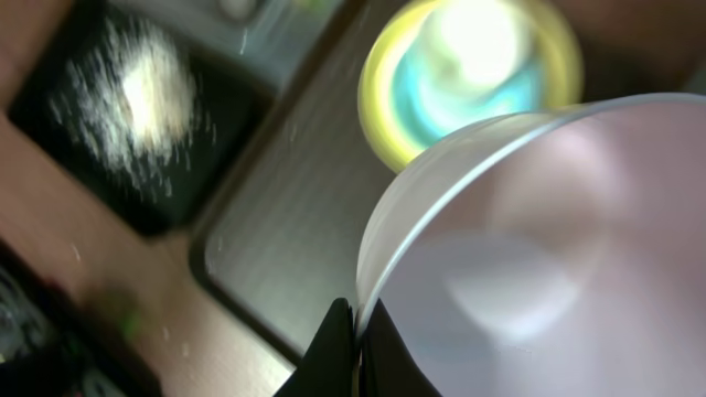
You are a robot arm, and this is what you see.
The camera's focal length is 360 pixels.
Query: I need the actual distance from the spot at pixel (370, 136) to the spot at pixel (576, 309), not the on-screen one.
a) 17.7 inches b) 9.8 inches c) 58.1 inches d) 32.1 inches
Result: b
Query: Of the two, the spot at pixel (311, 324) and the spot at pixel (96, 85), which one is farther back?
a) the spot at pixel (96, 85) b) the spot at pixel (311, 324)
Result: a
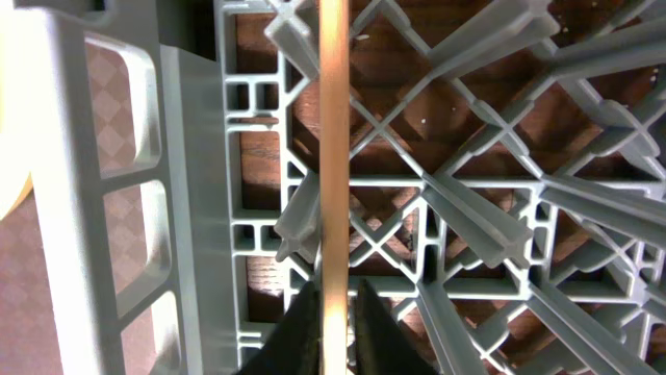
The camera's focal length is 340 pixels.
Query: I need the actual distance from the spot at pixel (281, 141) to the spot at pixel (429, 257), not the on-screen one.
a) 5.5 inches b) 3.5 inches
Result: b
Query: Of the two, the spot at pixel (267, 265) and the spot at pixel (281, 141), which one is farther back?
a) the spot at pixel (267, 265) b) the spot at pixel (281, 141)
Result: a
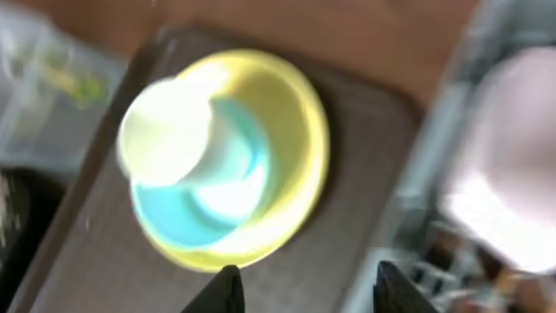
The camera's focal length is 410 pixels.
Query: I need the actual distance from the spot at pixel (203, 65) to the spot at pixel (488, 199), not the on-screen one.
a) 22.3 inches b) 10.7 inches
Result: b
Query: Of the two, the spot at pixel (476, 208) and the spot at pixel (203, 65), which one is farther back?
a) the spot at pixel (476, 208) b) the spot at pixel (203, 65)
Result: b
